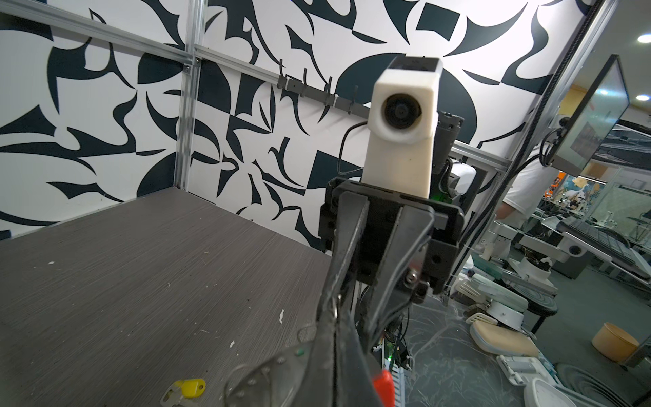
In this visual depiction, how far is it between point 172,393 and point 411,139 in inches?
18.25

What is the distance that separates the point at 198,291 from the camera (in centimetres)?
49.4

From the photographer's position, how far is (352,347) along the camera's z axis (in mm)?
71

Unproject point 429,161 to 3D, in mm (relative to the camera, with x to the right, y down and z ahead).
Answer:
(65, -21, 156)

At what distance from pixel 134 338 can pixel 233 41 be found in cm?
75.6

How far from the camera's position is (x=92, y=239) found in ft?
1.712

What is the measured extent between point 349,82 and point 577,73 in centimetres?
56.4

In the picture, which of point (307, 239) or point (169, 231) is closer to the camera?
point (169, 231)

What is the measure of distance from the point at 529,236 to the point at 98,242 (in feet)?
3.645

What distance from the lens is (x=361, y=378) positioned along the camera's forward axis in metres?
0.061

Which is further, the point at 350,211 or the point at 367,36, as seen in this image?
the point at 367,36

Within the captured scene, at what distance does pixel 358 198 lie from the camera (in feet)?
0.502

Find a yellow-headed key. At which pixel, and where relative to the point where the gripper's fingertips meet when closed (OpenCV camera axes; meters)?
(186, 387), offset (-0.223, 0.223, 0.250)

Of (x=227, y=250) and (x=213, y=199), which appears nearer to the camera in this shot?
(x=227, y=250)

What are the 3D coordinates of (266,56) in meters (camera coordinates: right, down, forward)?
(-0.211, -0.402, 0.707)

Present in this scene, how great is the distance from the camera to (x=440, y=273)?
167 mm

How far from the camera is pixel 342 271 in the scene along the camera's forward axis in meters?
0.112

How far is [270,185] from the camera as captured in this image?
82.2 centimetres
